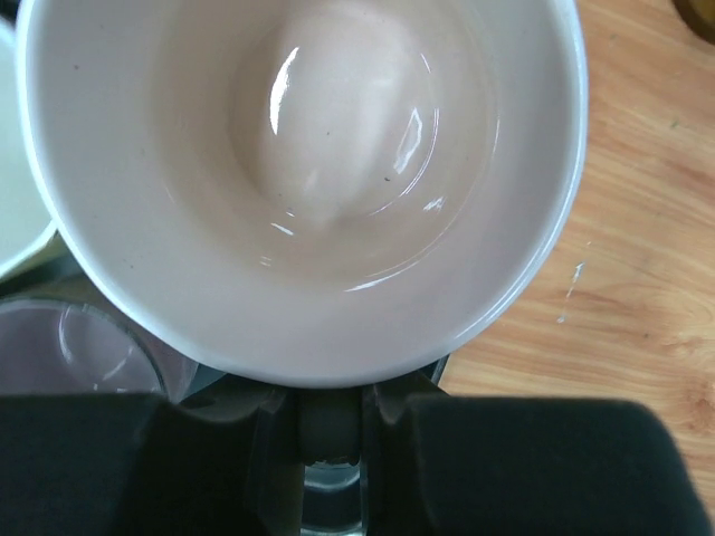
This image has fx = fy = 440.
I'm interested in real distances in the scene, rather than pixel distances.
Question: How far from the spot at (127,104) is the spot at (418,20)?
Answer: 7.7 centimeters

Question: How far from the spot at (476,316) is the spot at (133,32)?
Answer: 8.2 centimeters

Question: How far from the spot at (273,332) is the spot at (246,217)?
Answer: 4.2 centimeters

